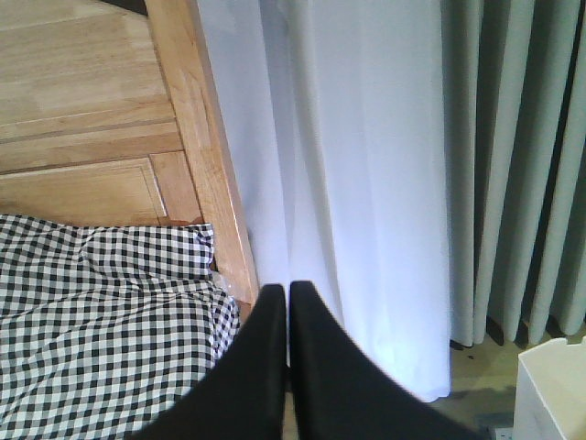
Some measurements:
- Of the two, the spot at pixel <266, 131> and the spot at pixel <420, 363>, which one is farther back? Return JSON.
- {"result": "spot at pixel <420, 363>"}
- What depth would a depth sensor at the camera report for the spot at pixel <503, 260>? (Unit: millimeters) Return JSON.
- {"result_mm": 1147}
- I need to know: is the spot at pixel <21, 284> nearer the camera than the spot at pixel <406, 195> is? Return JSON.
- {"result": true}
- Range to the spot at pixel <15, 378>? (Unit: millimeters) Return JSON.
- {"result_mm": 658}
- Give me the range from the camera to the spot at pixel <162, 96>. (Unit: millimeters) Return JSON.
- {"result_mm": 737}
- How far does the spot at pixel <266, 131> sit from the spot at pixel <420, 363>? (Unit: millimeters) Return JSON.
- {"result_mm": 625}
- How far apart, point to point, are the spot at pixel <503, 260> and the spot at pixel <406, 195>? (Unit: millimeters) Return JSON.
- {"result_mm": 429}
